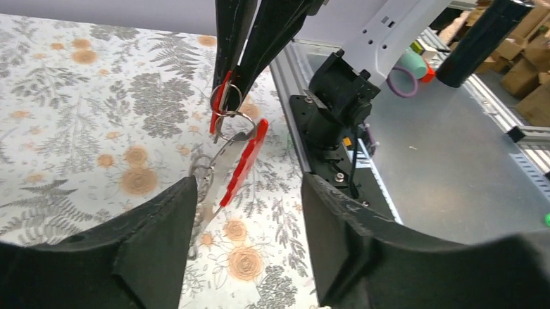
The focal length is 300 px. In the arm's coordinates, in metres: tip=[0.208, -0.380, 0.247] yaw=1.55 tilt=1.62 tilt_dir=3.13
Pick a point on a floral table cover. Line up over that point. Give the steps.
Floral table cover: at (82, 110)
Going straight down, the gripper lands at: (207, 308)
Offset right in the image ≈ -0.214 m
Offset up in the image ≈ 0.256 m
Image right, in the arm's axes = (cos(yaw), sin(yaw)) = (cos(1.55), sin(1.55)) = (0.021, 1.000)
Image up, in the arm's axes = (-sin(yaw), cos(yaw)) = (-1.000, 0.021)
Move = offset right × image right + offset up × image up = -0.214 × (0.021, 1.000) + 0.256 × (-1.000, 0.021) = (-0.260, -0.209) m
New position = tip + move = (0.208, -0.380) + (-0.260, -0.209) = (-0.052, -0.589) m
Length of the move = √((-0.260)² + (-0.209)²) = 0.334 m
Lined up already (within 0.02 m)? 0.334 ≥ 0.02, so no
